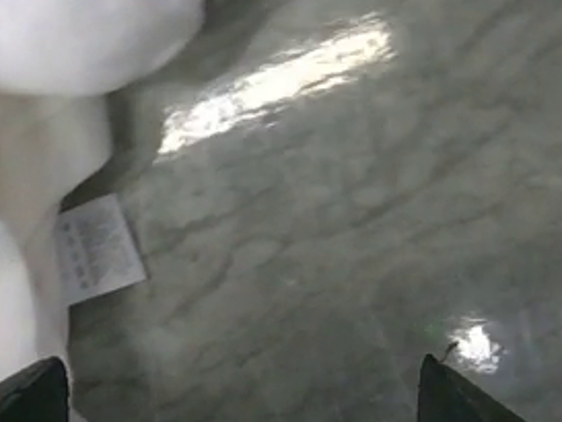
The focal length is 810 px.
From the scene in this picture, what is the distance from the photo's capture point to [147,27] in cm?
20.8

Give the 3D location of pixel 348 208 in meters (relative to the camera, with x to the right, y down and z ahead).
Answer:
(0.019, 0.000, 0.226)

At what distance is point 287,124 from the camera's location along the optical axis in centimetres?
22.9

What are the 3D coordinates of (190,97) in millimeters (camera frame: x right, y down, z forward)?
(-27, -33, 240)

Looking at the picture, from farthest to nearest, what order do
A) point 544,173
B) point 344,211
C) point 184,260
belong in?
point 184,260 → point 344,211 → point 544,173

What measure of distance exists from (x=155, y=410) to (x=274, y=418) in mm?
44

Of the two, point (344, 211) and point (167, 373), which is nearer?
point (344, 211)

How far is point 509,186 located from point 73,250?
0.14m

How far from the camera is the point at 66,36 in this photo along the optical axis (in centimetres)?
21.5

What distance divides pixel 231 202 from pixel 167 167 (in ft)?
0.08

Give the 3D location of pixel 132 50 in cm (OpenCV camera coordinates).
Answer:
(-3.8, -4.1, 21.2)

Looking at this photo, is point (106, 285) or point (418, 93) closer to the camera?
point (418, 93)

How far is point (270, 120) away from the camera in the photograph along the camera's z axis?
0.759 ft

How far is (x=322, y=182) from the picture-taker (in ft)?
0.75

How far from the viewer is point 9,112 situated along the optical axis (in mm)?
235

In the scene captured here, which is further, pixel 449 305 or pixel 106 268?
pixel 106 268

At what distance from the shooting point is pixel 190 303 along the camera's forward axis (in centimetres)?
25.2

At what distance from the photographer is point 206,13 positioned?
23.4 cm

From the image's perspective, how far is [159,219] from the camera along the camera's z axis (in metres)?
0.25

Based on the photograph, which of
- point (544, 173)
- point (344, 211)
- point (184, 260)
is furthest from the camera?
point (184, 260)

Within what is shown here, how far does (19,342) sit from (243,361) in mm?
70

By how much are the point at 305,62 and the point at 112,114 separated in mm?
66
